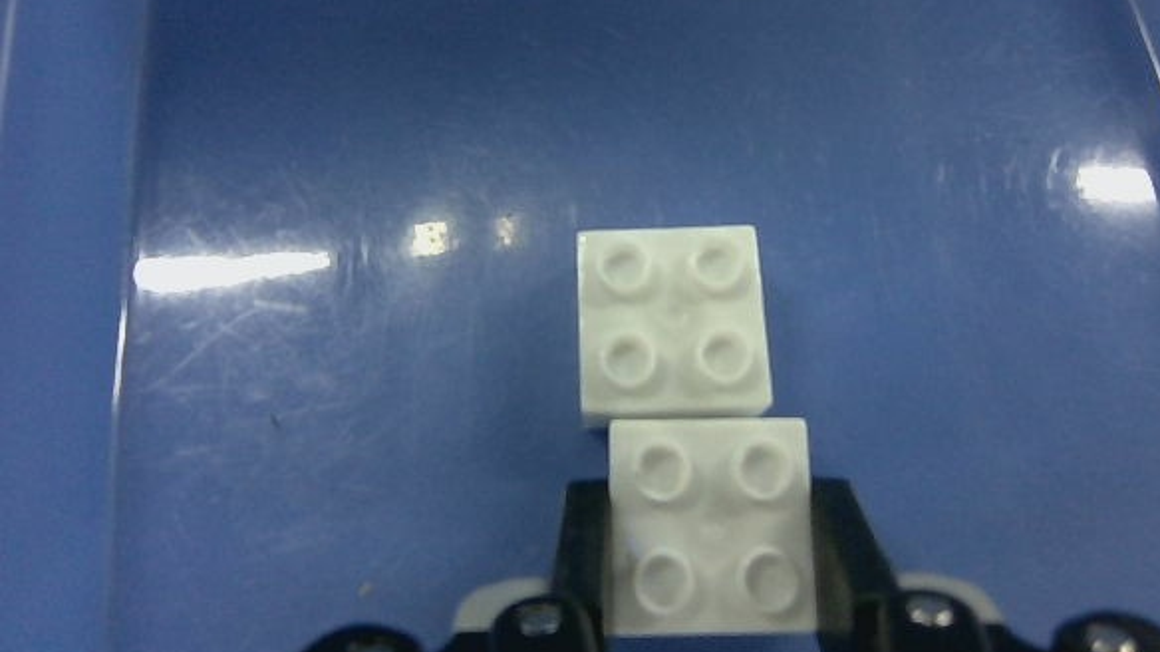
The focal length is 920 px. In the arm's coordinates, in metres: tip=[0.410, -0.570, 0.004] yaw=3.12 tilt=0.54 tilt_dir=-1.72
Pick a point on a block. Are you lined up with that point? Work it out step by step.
Block: pixel (708, 493)
Going straight down, the gripper lands at: (707, 537)
Gap right in the picture ≈ -0.002 m
Gap up in the picture ≈ 0.005 m
Picture right, in the arm's axes = (cos(yaw), sin(yaw)) = (cos(3.12), sin(3.12)) = (-1.000, 0.022)
Picture up, in the arm's axes = (-sin(yaw), cos(yaw)) = (-0.022, -1.000)
Move = gap right × picture right + gap up × picture up = -0.002 × (-1.000, 0.022) + 0.005 × (-0.022, -1.000) = (0.002, -0.005) m
Target = tip + move = (0.410, -0.570) + (0.002, -0.005) = (0.412, -0.575) m
Distance to move = √(0.002² + (-0.005)²) = 0.005 m
Lined up (within 0.02 m)? 0.005 < 0.02, so yes
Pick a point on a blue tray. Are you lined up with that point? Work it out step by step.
Blue tray: pixel (382, 10)
Going straight down, the gripper lands at: (707, 537)
Gap right in the picture ≈ -0.065 m
Gap up in the picture ≈ 0.108 m
Picture right, in the arm's axes = (cos(yaw), sin(yaw)) = (cos(3.12), sin(3.12)) = (-1.000, 0.022)
Picture up, in the arm's axes = (-sin(yaw), cos(yaw)) = (-0.022, -1.000)
Move = gap right × picture right + gap up × picture up = -0.065 × (-1.000, 0.022) + 0.108 × (-0.022, -1.000) = (0.063, -0.109) m
Target = tip + move = (0.410, -0.570) + (0.063, -0.109) = (0.473, -0.679) m
Distance to move = √(0.063² + (-0.109)²) = 0.126 m
Lined up (within 0.02 m)? 0.126 ≥ 0.02, so no
